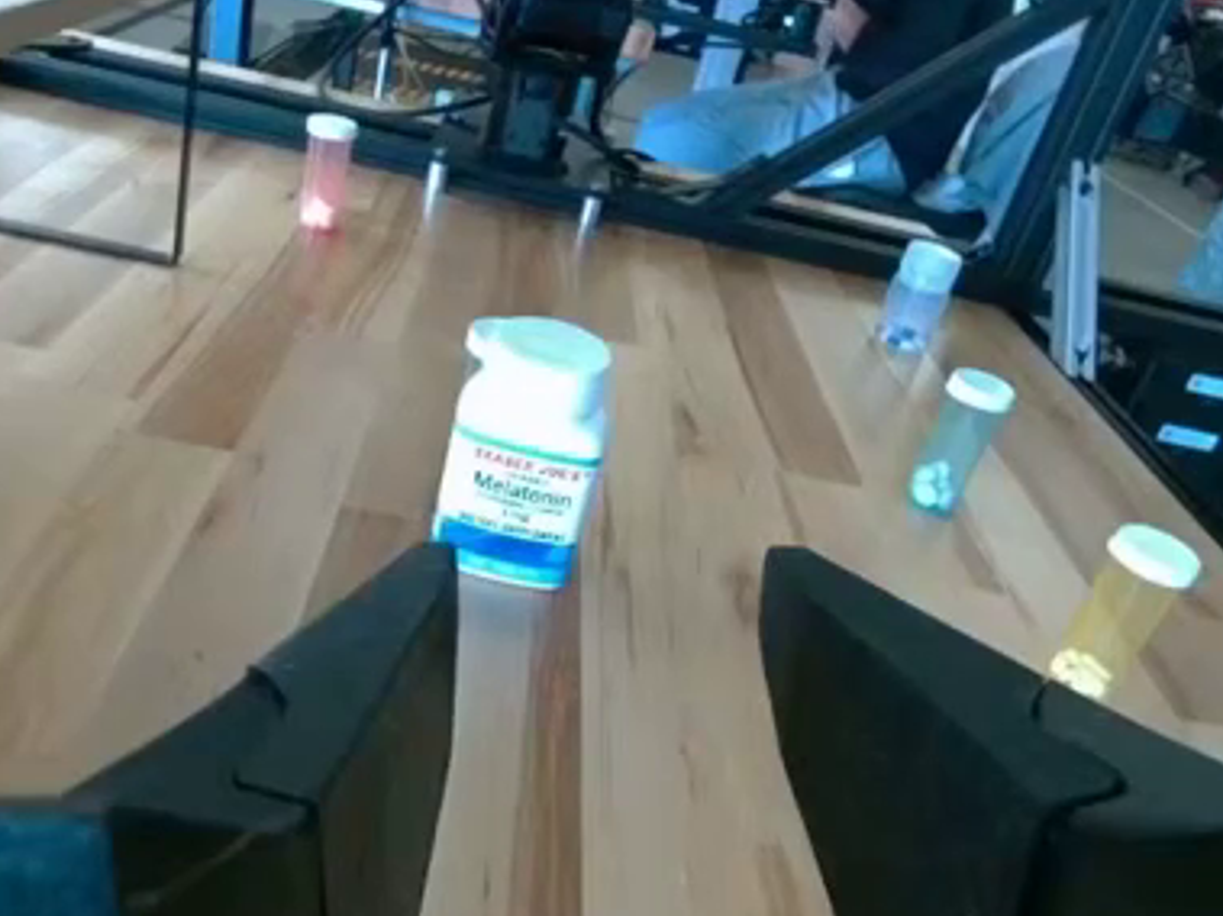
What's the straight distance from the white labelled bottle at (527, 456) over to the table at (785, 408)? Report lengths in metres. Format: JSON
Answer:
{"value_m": 0.239}
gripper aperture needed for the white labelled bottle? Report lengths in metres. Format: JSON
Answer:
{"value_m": 0.050}
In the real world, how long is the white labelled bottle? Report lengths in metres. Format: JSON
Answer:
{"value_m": 0.090}
